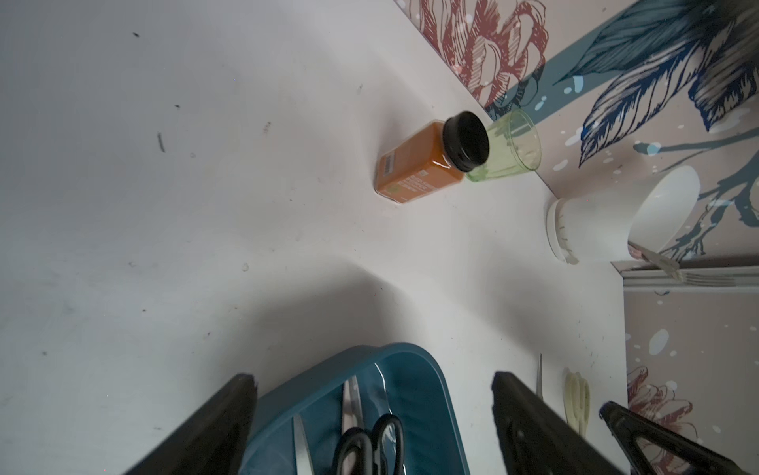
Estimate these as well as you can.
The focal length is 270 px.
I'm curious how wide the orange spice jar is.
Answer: 5.2 centimeters
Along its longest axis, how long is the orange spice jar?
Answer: 10.9 centimeters
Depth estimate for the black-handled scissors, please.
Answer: 20.1 centimeters
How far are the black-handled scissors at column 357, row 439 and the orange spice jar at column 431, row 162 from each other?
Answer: 20.9 centimeters
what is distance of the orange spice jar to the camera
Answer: 21.8 centimeters
